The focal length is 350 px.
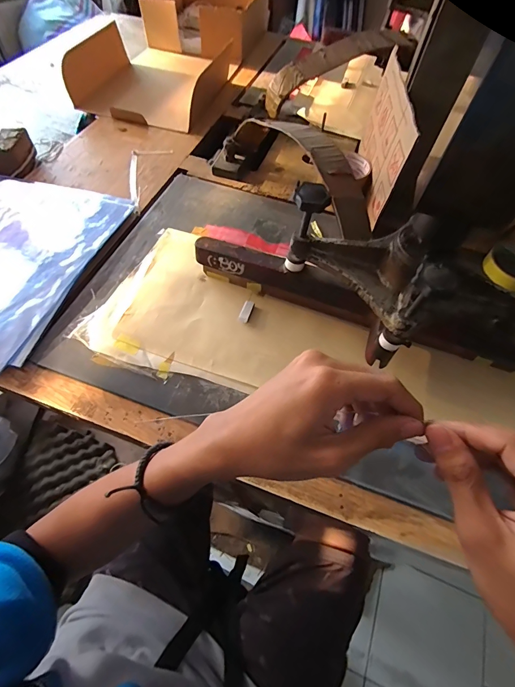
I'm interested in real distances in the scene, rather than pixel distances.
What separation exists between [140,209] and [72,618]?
0.590 m

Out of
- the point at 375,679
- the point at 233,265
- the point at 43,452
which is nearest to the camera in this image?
the point at 233,265

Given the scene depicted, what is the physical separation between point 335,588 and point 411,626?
2.627ft

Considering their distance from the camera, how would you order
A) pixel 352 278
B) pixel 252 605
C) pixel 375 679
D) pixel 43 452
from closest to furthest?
pixel 352 278, pixel 252 605, pixel 375 679, pixel 43 452

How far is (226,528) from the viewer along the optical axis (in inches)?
42.84

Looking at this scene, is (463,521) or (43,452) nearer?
(463,521)

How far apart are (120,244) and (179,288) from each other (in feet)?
0.400

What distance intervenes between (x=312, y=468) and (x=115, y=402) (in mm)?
248

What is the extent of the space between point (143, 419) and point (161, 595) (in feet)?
0.989

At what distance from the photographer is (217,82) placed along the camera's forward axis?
0.745 m

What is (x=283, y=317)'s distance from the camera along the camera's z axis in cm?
44.3

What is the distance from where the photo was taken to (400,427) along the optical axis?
215mm

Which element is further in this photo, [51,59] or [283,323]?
[51,59]

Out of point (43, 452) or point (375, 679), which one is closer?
point (375, 679)

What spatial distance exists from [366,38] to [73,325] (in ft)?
2.415

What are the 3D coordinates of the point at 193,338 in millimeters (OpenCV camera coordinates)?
(-78, -6, 417)

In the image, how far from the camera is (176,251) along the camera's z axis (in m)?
0.492

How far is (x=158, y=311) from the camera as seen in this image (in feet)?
1.421

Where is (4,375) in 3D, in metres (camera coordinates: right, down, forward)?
(-0.278, 0.034, 0.375)

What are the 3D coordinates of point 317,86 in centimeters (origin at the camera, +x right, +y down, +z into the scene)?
(14.1, -61.4, 81.0)

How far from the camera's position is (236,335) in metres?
0.423

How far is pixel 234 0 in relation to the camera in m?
0.915

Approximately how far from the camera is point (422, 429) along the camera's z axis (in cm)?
21.6
